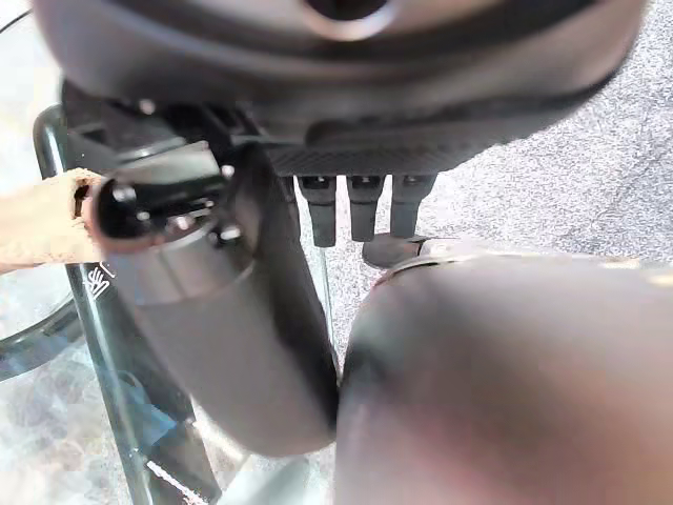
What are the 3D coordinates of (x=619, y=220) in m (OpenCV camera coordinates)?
(0.460, -0.065, 0.507)

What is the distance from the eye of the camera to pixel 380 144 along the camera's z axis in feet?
0.223

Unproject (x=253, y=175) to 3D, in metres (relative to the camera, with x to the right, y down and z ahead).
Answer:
(-0.015, -0.016, 0.061)

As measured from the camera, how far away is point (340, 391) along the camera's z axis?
91 mm

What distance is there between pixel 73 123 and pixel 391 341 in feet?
0.333

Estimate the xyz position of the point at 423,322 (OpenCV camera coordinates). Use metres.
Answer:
(0.026, 0.018, 0.092)

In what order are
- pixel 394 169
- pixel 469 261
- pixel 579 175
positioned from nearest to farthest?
pixel 394 169 → pixel 469 261 → pixel 579 175

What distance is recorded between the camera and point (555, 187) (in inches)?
21.37

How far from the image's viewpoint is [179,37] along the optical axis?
1.87 inches

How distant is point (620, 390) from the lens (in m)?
0.041

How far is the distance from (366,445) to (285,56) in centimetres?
7.9

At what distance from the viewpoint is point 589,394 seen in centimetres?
4.4

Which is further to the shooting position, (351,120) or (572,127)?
(572,127)

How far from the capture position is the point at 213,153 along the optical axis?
60 millimetres

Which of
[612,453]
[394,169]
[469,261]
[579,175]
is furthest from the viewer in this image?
[579,175]

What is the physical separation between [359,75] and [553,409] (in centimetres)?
6.0

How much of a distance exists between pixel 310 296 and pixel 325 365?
2.0 cm

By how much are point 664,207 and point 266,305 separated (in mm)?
675

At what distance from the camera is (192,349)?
0.065m

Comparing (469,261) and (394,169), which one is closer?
(394,169)

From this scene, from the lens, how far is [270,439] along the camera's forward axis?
86 millimetres

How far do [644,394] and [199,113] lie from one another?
3.09 inches

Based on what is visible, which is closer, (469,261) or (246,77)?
(246,77)
